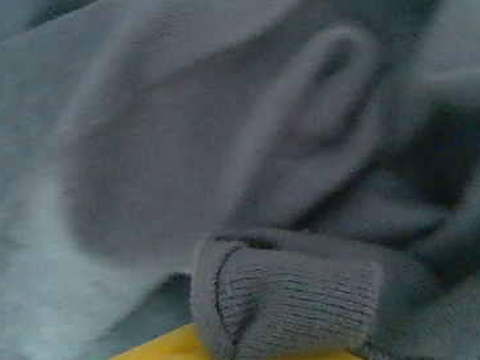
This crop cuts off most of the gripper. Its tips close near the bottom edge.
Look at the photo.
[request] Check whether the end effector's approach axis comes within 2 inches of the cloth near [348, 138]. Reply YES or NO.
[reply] YES
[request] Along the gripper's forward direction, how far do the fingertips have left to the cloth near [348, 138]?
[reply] 55 millimeters
